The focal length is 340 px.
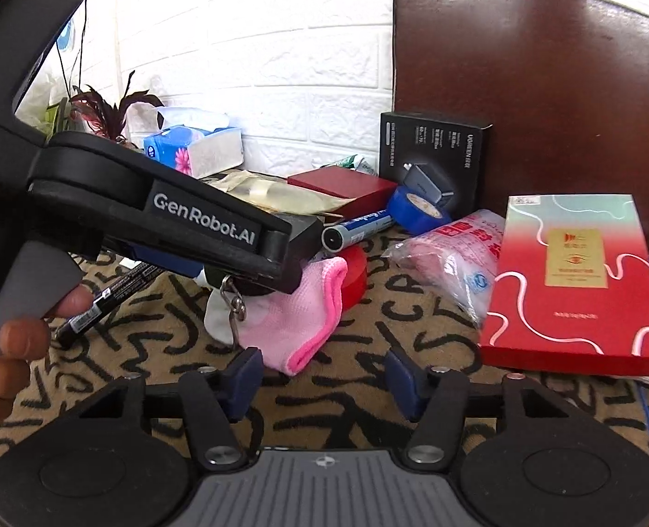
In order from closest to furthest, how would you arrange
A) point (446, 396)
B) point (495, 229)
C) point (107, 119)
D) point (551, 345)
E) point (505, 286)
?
1. point (446, 396)
2. point (551, 345)
3. point (505, 286)
4. point (495, 229)
5. point (107, 119)

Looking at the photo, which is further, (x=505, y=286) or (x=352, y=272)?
(x=352, y=272)

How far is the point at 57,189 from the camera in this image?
69mm

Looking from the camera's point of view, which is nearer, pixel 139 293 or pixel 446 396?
pixel 446 396

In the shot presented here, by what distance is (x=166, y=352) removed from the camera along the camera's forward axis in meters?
0.193

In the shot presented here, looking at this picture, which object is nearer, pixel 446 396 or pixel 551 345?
pixel 446 396

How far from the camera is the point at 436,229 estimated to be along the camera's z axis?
0.826 feet

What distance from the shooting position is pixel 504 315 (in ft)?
0.545

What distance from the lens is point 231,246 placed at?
10.7 cm

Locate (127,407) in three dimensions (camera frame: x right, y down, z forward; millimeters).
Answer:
(-46, 34, 66)

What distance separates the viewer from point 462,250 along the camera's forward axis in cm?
21.7

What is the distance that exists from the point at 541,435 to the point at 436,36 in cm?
34.5

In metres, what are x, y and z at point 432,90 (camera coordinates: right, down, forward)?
(0.109, -0.175, 0.306)

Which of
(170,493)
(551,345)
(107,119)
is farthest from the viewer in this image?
(107,119)

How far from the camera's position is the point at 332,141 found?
418mm

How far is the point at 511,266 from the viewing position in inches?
7.41

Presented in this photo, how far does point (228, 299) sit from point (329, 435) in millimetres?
87

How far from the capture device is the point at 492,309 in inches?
6.80

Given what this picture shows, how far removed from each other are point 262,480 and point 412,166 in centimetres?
31.2

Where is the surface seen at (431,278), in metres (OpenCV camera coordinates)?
(0.072, 0.010, 0.224)

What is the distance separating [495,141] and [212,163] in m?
0.377

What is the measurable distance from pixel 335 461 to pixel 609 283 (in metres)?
0.180

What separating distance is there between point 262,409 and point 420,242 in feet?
0.503
